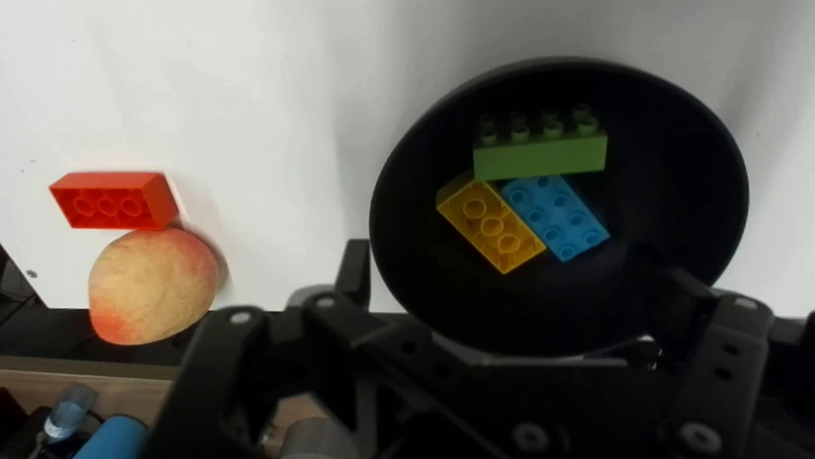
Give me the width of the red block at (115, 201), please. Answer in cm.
Approximately 3.8 centimeters
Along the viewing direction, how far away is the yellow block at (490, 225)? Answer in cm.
Approximately 26.0 centimeters
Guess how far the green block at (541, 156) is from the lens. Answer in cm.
Approximately 21.7 centimeters
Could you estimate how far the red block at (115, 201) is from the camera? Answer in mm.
Approximately 294 millimeters
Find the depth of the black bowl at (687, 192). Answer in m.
Approximately 0.222 meters
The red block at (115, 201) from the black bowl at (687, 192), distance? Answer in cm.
Approximately 32.5 centimeters
